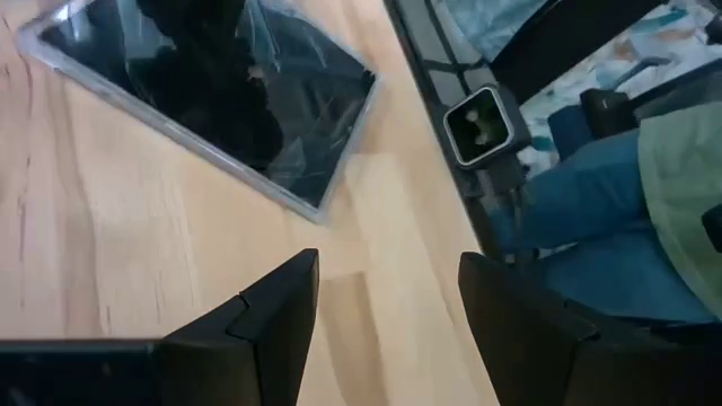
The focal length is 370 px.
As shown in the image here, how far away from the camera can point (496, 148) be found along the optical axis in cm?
24.2

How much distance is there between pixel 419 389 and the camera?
0.621ft

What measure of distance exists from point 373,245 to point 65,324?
0.138m

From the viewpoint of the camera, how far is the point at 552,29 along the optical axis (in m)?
1.719

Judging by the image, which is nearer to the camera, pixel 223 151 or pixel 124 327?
pixel 124 327

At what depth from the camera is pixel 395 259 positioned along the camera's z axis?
213mm

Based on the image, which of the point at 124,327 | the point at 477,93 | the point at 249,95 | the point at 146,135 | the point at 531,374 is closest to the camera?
the point at 531,374

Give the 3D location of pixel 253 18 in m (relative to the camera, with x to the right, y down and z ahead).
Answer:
(-0.067, -0.114, 0.221)

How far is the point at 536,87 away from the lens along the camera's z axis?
1.859 m

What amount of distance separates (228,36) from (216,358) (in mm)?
207

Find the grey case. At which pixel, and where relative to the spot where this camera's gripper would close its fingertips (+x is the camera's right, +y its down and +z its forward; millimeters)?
(214,91), offset (-86, -78, 77)

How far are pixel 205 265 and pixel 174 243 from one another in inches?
0.62

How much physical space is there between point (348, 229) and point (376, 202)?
2.9cm

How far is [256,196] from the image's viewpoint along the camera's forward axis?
0.589ft

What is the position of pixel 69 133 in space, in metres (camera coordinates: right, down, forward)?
(-0.118, -0.029, 0.144)

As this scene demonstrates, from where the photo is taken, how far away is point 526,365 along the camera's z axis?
0.074 metres

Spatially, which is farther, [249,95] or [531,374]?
[249,95]

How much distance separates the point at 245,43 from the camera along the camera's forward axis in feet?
0.688
